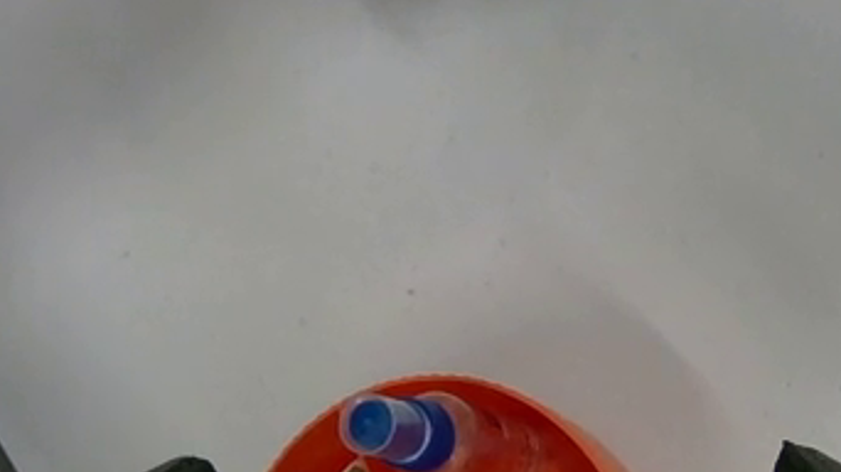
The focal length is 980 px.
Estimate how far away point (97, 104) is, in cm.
52.8
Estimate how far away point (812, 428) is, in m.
0.385
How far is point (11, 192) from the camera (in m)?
0.535
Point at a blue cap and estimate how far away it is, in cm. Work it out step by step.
Pixel: (411, 433)
Edges: (394, 464), (401, 398)
Span in the image = sqrt((401 - 394)^2 + (464 - 398)^2) = 66 px
Real span: about 1.9 cm
Distance from the camera = focal length * real span / span in the image = 980 * 1.9 / 66 = 28.2 cm
